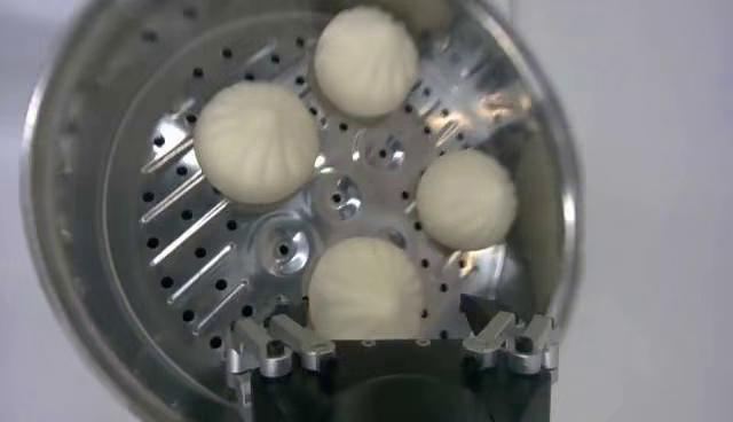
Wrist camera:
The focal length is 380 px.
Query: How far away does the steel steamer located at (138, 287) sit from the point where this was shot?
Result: It's 21.3 cm away.
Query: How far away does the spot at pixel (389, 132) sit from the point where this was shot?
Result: It's 28.9 cm away.
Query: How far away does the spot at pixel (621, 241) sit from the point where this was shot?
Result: It's 37.4 cm away.
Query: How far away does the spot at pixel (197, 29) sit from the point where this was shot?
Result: It's 24.5 cm away.
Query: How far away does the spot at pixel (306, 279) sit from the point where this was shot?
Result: It's 24.9 cm away.
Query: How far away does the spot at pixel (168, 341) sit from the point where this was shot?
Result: It's 21.3 cm away.
